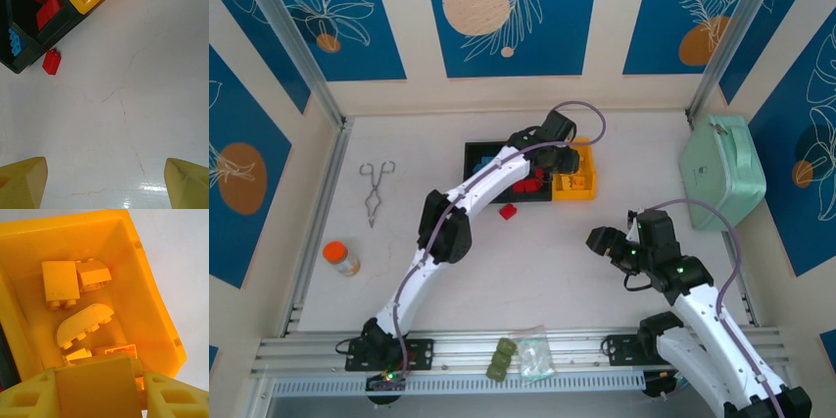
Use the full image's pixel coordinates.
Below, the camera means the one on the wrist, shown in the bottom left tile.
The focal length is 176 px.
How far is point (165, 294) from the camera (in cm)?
24.2
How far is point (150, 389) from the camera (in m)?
0.07
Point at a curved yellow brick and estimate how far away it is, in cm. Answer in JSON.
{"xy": [84, 325], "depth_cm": 16.7}
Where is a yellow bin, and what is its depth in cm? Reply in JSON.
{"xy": [149, 298], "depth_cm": 14.8}
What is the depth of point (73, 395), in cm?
7.8
